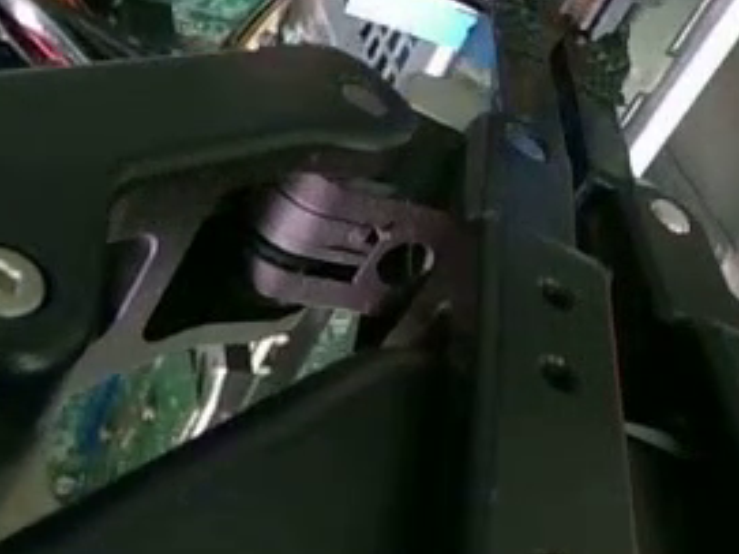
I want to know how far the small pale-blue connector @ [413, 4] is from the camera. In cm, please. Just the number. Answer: 14.3
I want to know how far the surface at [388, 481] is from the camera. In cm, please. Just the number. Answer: 7.8
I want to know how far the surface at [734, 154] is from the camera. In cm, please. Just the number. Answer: 25.9
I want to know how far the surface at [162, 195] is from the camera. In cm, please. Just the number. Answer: 9.3
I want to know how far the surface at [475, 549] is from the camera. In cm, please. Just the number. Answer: 6.6
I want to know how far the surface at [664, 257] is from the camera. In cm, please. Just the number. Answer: 11.4
